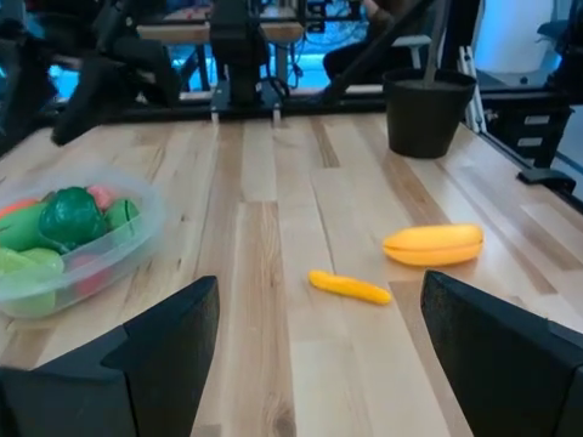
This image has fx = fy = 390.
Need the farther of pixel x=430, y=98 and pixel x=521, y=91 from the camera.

pixel x=521, y=91

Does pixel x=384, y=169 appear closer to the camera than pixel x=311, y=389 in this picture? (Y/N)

N

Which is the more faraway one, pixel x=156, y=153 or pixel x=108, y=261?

pixel x=156, y=153

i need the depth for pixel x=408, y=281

334 millimetres

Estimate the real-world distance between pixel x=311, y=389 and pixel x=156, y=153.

437 millimetres

